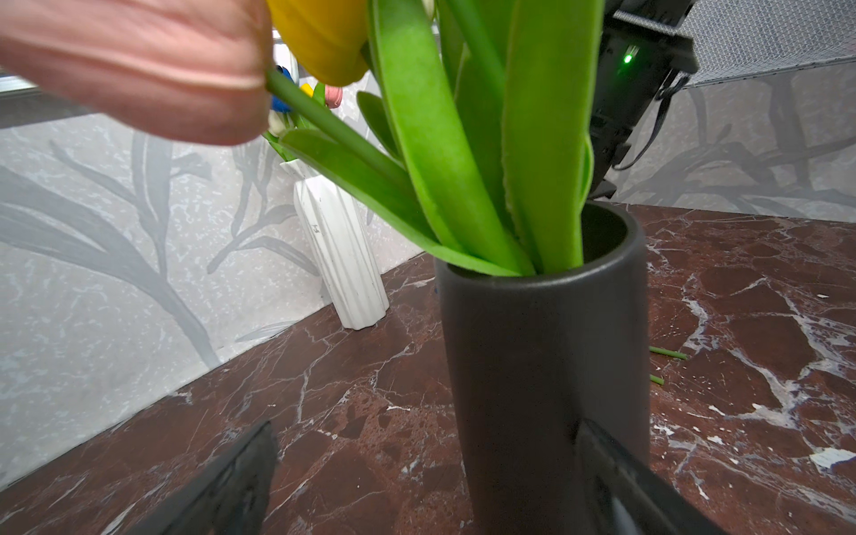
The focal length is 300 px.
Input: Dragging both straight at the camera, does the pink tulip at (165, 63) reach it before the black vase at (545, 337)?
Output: Yes.
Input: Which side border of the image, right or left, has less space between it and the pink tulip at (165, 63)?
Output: Left.
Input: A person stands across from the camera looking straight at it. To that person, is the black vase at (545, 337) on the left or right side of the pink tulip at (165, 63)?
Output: Left.
